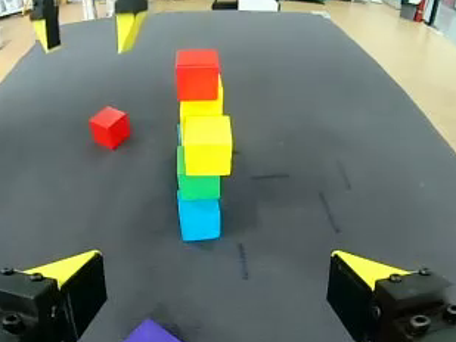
If a printed copy of the photo were rotated by 180 degrees twice, where would the red cube at (108, 124) be, left or right?
left
Which way should I push the yellow cube at (207, 134) to get it farther from the red cube at (108, 124): left or right, from the camera's view?
right
